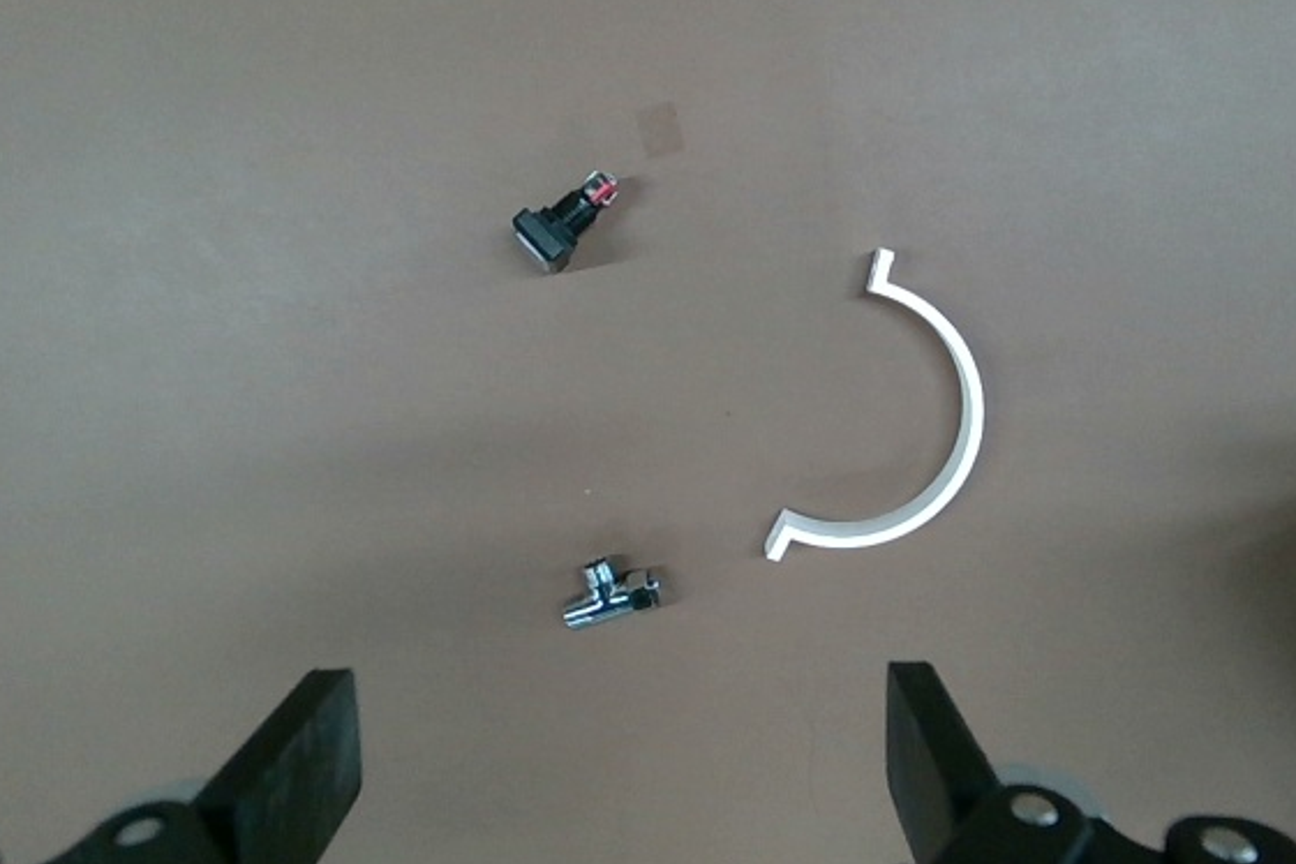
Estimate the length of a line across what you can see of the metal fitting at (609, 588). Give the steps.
Real span ≈ 5.5 cm
Opposite edges: (573, 599), (655, 575)
Apparent span = sqrt((655 - 573)^2 + (599 - 575)^2) = 85 px
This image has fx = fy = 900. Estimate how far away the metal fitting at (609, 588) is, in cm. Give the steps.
Depth = focal length * real span / apparent span = 900 * 5.5 / 85 = 58.2 cm
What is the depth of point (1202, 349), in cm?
51.6
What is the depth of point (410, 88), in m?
0.537
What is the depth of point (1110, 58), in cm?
50.5
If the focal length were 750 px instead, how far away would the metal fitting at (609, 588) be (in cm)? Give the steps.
Depth = focal length * real span / apparent span = 750 * 5.5 / 85 = 48.5 cm
